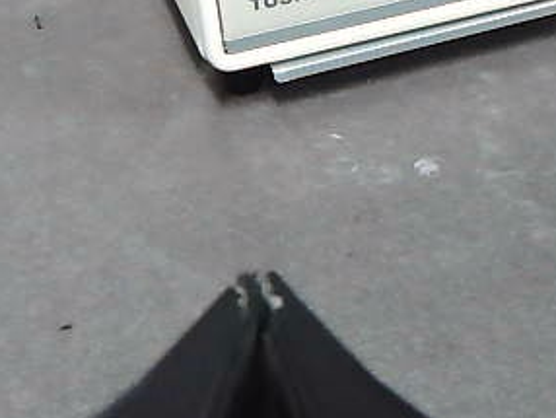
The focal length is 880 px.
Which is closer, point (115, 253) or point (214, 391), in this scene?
point (214, 391)

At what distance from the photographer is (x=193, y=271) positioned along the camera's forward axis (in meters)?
0.318

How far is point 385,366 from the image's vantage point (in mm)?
277

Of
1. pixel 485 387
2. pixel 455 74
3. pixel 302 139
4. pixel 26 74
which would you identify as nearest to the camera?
pixel 485 387

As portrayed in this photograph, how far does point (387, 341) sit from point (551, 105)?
150mm

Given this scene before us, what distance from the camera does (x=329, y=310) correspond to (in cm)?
29.7

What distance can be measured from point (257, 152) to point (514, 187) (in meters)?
0.105

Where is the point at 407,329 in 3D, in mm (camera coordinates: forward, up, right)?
(287, -38, 41)

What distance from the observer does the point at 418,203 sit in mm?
335

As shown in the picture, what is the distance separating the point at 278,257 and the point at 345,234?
26 millimetres

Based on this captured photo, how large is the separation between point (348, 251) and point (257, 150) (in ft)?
0.242

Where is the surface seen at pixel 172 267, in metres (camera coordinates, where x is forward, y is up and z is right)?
(0.320, -0.021, -0.038)

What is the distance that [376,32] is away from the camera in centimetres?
38.5

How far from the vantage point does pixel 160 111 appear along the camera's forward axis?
403mm

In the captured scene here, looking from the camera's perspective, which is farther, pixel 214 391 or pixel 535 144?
pixel 535 144

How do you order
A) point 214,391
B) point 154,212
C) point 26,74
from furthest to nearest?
point 26,74
point 154,212
point 214,391

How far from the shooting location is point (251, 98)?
15.93 inches

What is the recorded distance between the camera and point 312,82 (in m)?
0.410

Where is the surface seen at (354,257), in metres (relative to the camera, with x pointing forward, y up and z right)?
(0.315, -0.017, 0.027)

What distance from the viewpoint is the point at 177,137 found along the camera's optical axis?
1.266ft

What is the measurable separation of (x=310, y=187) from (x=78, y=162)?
0.337ft

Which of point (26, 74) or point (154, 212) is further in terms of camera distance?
point (26, 74)
